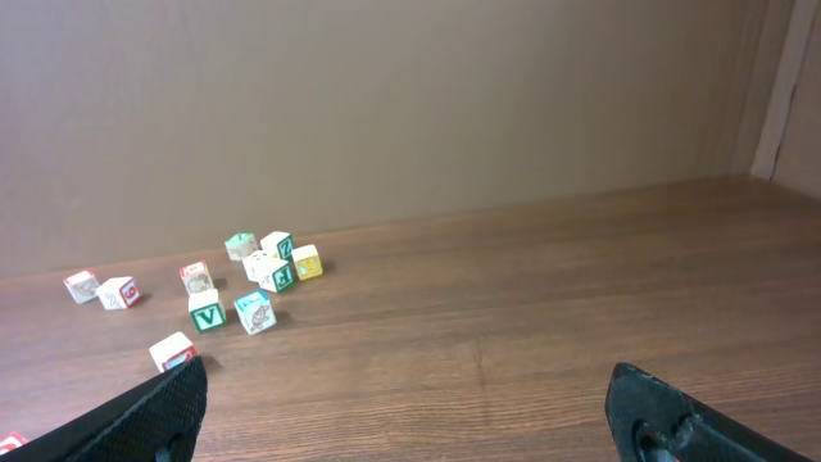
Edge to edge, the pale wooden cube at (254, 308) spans 3.3 cm.
